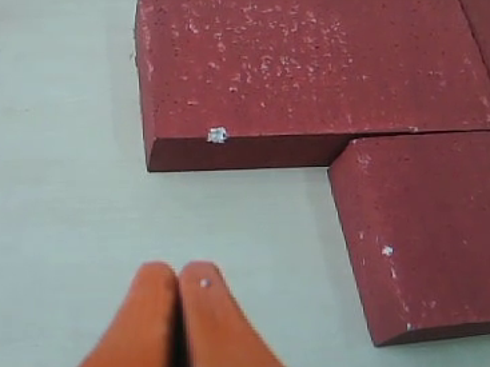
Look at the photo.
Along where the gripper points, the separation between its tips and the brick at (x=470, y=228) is 25.1 cm.
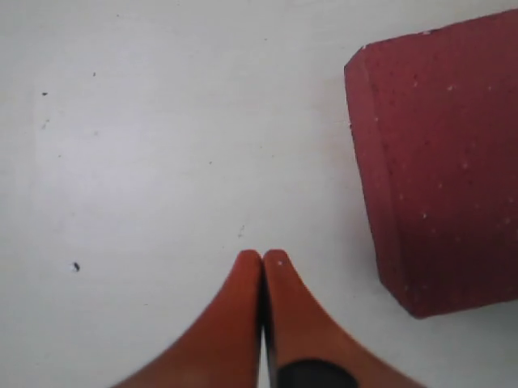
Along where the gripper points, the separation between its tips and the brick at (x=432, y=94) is 7.1 cm.
